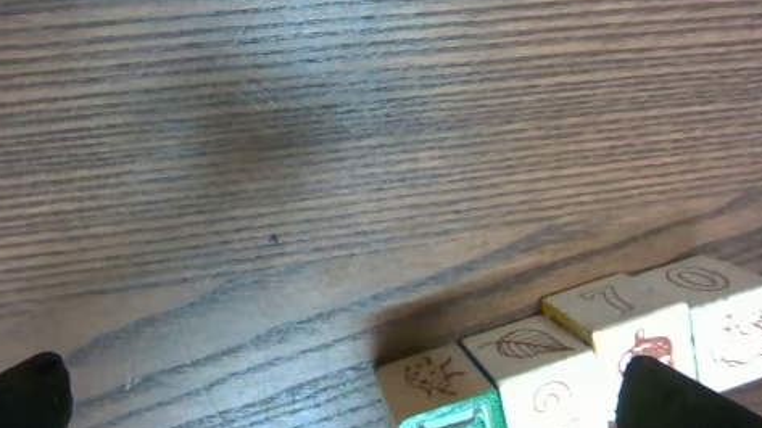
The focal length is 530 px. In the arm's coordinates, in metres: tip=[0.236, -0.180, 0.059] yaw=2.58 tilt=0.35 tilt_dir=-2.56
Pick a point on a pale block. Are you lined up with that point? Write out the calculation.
Pale block: pixel (540, 366)
Spot straight below the gripper: (299, 275)
Error right in the image ~ 0.066 m
Error up in the image ~ -0.021 m
Image right, in the arm's axes = (cos(yaw), sin(yaw)) = (cos(2.58), sin(2.58)) = (-0.846, 0.533)
Image up, in the arm's axes = (-sin(yaw), cos(yaw)) = (-0.533, -0.846)
Move = error right * image right + error up * image up = 0.066 * (-0.846, 0.533) + (-0.021) * (-0.533, -0.846) = (-0.045, 0.053) m
Goal = tip + move = (0.236, -0.180) + (-0.045, 0.053) = (0.191, -0.127) m
Distance to move = sqrt((-0.045)**2 + 0.053**2) = 0.070 m
Lined up (within 0.02 m)? 0.070 >= 0.02, so no
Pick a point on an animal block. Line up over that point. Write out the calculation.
Animal block: pixel (443, 406)
Spot straight below the gripper: (299, 275)
Error right in the image ~ 0.038 m
Error up in the image ~ -0.030 m
Image right, in the arm's axes = (cos(yaw), sin(yaw)) = (cos(2.58), sin(2.58)) = (-0.846, 0.533)
Image up, in the arm's axes = (-sin(yaw), cos(yaw)) = (-0.533, -0.846)
Move = error right * image right + error up * image up = 0.038 * (-0.846, 0.533) + (-0.030) * (-0.533, -0.846) = (-0.016, 0.046) m
Goal = tip + move = (0.236, -0.180) + (-0.016, 0.046) = (0.220, -0.134) m
Distance to move = sqrt((-0.016)**2 + 0.046**2) = 0.049 m
Lined up already (within 0.02 m)? 0.049 >= 0.02, so no
